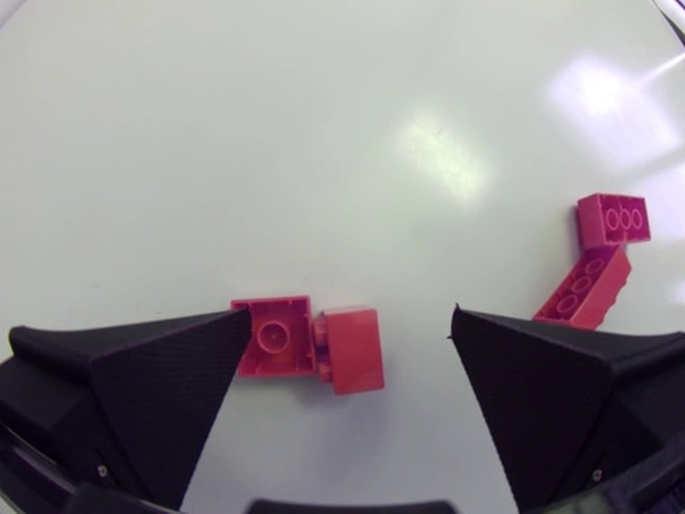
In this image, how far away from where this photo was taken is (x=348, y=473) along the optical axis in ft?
0.460

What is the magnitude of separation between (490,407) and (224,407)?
0.119 meters

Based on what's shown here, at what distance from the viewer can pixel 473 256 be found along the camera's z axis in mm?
156

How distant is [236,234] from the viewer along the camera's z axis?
0.146 metres

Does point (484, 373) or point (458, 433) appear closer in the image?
point (484, 373)

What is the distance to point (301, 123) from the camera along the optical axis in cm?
15.4

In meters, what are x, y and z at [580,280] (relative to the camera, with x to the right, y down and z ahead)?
(0.134, 0.016, 0.147)

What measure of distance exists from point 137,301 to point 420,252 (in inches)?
5.64

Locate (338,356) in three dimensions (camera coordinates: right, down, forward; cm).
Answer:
(-0.1, 3.6, 11.5)

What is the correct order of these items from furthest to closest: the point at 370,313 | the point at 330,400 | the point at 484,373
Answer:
the point at 330,400
the point at 370,313
the point at 484,373

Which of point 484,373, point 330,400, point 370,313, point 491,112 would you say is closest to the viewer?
point 484,373

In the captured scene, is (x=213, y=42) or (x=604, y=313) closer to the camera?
(x=604, y=313)

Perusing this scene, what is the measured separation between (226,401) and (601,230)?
8.64 inches

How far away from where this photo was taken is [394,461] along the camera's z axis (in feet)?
0.468

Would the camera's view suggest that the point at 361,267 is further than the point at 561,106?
No

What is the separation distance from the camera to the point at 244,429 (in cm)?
13.8

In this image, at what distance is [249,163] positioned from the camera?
0.492ft

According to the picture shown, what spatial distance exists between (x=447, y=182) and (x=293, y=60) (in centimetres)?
10.9

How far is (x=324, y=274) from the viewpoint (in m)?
0.148

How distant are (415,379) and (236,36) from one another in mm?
217

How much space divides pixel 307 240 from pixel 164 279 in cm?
7.3

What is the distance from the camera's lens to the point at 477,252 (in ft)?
0.512

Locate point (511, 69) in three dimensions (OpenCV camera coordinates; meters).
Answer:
(0.115, -0.125, 0.171)
